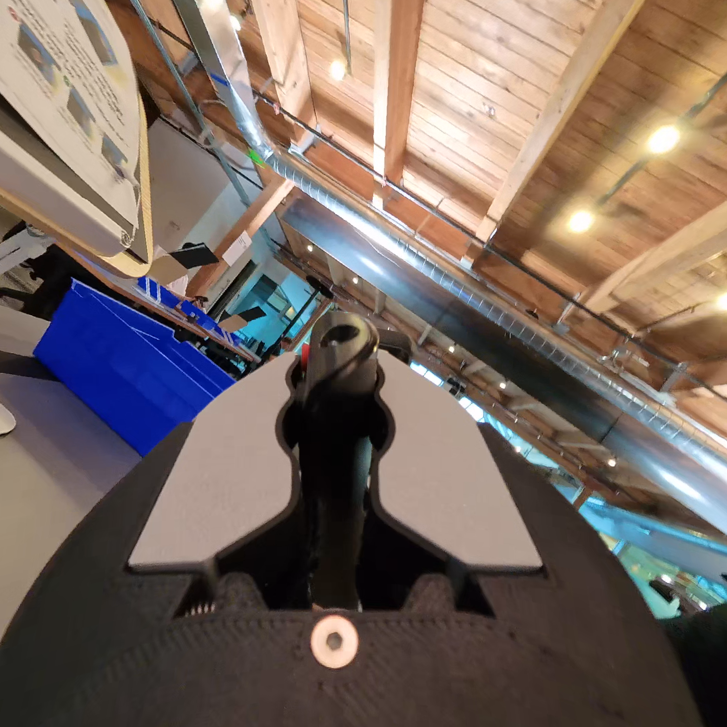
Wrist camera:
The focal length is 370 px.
<question>How far does the spot at pixel <295, 216> lie from the point of view of this shot in feet? A rough figure will do.</question>
<answer>16 feet</answer>
<question>what's the real distance the spot at pixel <295, 216> to the spot at pixel <386, 79>
Give it in feet. A rough figure will do.</question>
<answer>7 feet</answer>
<question>If I'm looking through this camera, how far away is the spot at pixel <61, 444> in feet? A rough figure will do.</question>
<answer>1 foot</answer>
<question>Along the viewing direction, how far away is the spot at pixel <678, 413> in feet? A rough figure will do.</question>
<answer>13 feet</answer>
